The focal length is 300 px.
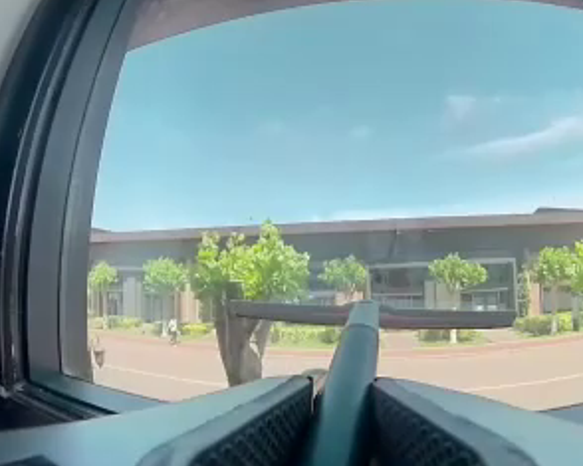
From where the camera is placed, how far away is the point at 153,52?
476 mm

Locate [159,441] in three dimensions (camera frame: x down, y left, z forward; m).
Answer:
(0.048, 0.032, 0.061)

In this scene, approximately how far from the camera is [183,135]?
0.43 meters

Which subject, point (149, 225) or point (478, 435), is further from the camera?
point (149, 225)

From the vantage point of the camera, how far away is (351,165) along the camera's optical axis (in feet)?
1.15

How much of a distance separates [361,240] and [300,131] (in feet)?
0.54

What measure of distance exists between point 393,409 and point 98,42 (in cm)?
64.0

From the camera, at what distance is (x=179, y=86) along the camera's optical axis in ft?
1.48

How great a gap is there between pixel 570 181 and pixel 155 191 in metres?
0.55

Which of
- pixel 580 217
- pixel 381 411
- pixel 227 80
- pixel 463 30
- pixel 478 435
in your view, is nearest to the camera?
pixel 478 435

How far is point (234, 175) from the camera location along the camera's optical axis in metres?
0.40

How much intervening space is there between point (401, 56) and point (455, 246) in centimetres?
26.0

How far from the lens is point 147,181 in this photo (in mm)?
439

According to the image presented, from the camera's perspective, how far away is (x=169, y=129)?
1.455 ft

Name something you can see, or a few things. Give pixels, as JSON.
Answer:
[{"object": "blade", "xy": [387, 316]}, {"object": "glass", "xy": [371, 127]}]

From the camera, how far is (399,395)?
0.281 feet

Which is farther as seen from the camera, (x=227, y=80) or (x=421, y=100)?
(x=227, y=80)

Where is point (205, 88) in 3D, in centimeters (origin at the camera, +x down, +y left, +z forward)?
(-22.0, 13.7, 43.6)
